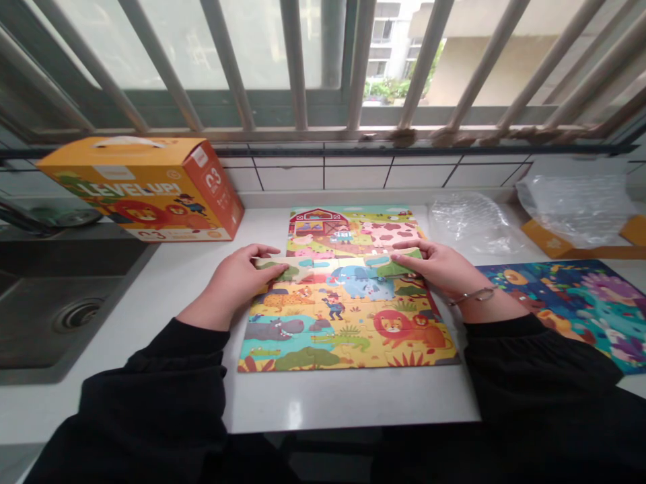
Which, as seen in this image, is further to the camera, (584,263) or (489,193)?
(489,193)

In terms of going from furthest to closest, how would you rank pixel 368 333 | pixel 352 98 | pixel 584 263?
pixel 584 263
pixel 352 98
pixel 368 333

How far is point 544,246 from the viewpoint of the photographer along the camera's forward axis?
0.44 m

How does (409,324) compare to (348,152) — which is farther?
(348,152)

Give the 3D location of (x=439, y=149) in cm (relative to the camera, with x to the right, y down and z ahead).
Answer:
(24.1, -25.6, 44.6)

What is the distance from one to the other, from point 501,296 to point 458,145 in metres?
0.40

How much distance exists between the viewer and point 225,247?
0.46 metres

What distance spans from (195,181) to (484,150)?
1.858ft

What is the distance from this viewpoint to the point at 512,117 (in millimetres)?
408

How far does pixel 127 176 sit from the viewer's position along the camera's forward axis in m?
0.31

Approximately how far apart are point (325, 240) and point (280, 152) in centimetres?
25.6

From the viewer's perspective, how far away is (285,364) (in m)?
0.29

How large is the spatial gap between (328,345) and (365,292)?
12.4cm

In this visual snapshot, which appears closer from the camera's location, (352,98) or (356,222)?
(352,98)

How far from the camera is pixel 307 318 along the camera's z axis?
0.34m

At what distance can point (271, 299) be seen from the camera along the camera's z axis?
0.37 m

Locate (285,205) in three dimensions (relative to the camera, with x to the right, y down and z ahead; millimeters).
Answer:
(-96, -125, 557)

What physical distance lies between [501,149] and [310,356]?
2.076ft

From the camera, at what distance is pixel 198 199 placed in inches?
14.11

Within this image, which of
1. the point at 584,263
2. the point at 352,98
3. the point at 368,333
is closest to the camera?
the point at 368,333

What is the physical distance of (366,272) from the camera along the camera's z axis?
0.41 metres

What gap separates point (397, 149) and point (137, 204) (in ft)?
1.64

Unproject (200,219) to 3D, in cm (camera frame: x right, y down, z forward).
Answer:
(-22.7, -5.5, 40.2)
